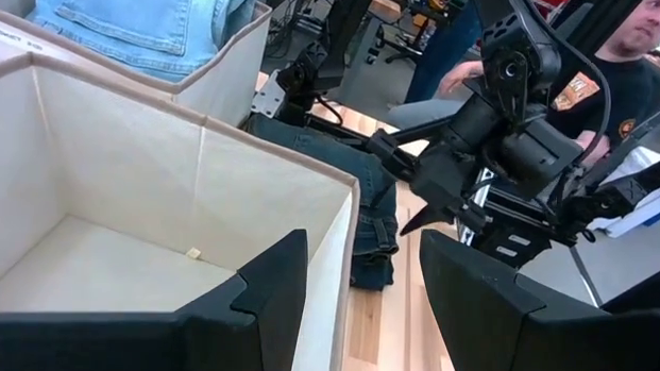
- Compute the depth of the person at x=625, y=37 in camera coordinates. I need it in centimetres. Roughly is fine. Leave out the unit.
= 113
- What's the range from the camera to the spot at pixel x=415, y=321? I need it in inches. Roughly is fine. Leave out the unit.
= 18
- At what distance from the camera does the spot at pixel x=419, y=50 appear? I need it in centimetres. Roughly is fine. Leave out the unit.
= 316
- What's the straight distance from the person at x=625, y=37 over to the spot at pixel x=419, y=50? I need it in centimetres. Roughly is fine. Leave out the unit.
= 217
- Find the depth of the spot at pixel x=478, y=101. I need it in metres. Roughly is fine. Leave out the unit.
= 0.39
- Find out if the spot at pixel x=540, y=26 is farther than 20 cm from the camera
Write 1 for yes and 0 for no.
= 1
